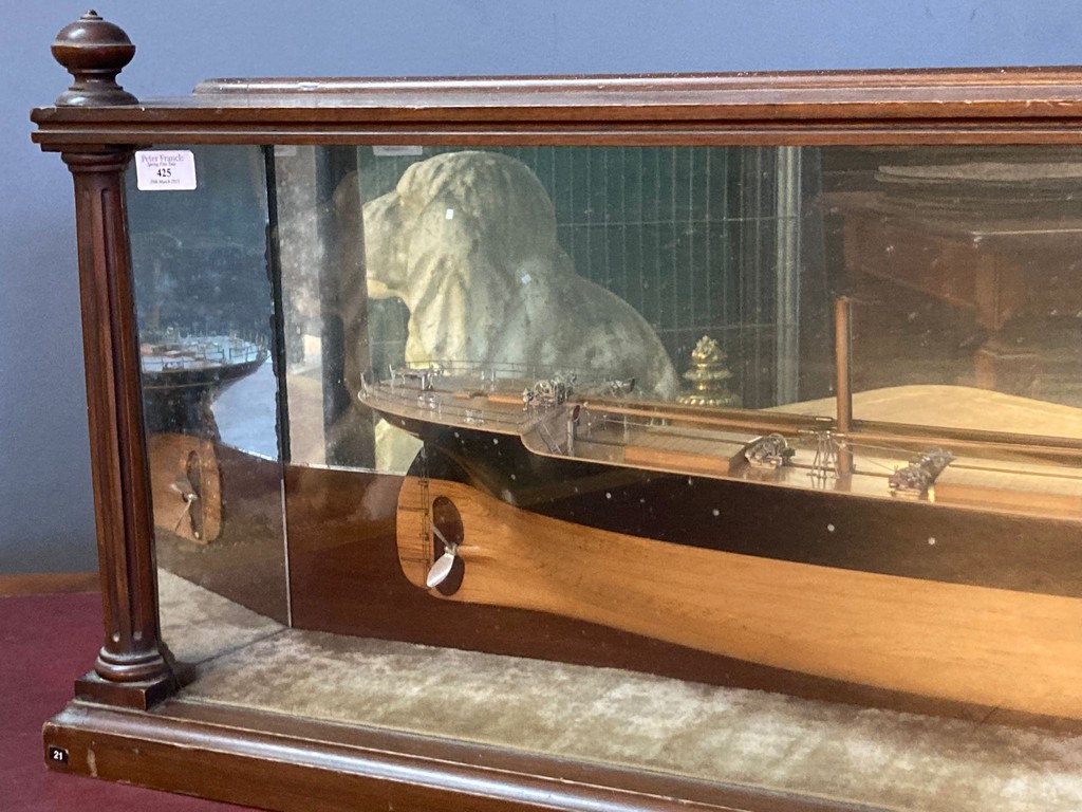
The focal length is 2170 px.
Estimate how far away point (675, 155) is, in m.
1.380
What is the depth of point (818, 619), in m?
1.425
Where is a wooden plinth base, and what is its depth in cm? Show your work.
Pixel: (125, 690)
Endpoints: (75, 689), (172, 691)
Span in pixels = sqrt((172 - 75)^2 + (691 - 689)^2) = 97 px
Real span ≈ 6.9 cm
Depth = focal length * real span / span in pixels = 2170 * 6.9 / 97 = 154.4 cm
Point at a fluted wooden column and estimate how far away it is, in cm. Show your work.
Pixel: (111, 385)
Endpoints: (90, 16), (133, 704)
Span in pixels = sqrt((133 - 90)^2 + (704 - 16)^2) = 689 px
Real span ≈ 48.4 cm
Depth = focal length * real span / span in pixels = 2170 * 48.4 / 689 = 152.4 cm
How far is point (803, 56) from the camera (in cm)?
180.2
